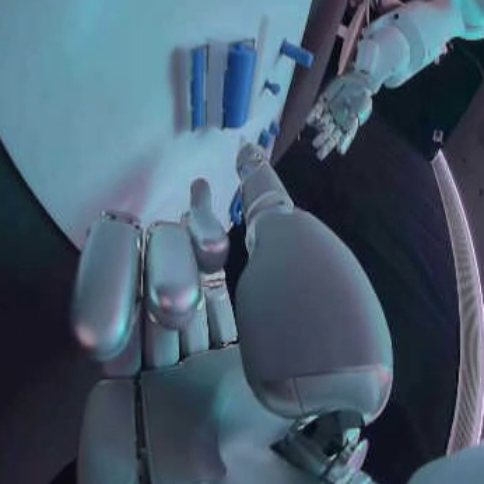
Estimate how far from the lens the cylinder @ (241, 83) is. 14.0 centimeters
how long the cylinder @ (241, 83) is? 6.4 centimeters
